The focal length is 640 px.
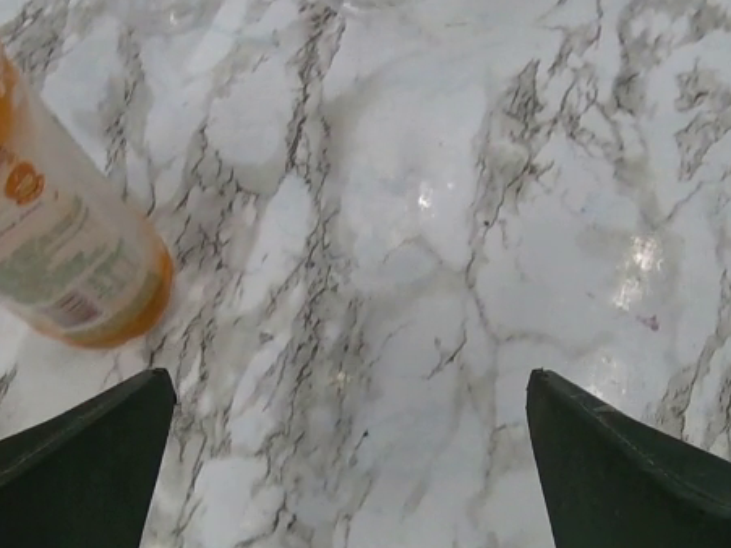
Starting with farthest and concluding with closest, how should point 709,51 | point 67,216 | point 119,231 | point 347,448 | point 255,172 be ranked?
1. point 709,51
2. point 255,172
3. point 347,448
4. point 119,231
5. point 67,216

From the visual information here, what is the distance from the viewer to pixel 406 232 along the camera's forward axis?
317 mm

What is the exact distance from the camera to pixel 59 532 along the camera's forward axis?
9.7 cm

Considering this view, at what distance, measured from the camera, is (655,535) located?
81mm

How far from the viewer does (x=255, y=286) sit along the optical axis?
1.011 feet

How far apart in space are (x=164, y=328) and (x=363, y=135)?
140mm

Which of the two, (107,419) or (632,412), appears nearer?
(107,419)

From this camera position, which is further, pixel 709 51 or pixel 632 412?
pixel 709 51

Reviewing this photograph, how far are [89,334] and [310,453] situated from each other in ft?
0.351

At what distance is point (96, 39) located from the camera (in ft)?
1.169

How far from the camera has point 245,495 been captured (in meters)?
0.276

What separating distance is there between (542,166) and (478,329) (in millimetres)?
94

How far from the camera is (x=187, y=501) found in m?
0.275

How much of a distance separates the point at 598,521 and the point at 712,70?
12.80 inches

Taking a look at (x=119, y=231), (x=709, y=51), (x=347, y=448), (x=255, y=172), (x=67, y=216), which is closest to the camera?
(x=67, y=216)

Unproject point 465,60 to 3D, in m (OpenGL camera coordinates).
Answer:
(0.055, 0.116, -0.350)

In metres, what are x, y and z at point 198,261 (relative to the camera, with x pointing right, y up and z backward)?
(-0.082, 0.006, -0.312)

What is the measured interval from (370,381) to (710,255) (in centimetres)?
18.0

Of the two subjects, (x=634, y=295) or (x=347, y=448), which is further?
(x=634, y=295)

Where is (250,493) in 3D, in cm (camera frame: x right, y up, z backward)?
(-5.1, -9.7, -27.6)

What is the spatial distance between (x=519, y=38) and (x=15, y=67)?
266 mm

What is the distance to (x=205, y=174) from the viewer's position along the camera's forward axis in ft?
1.076

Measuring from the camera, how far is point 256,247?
12.39 inches
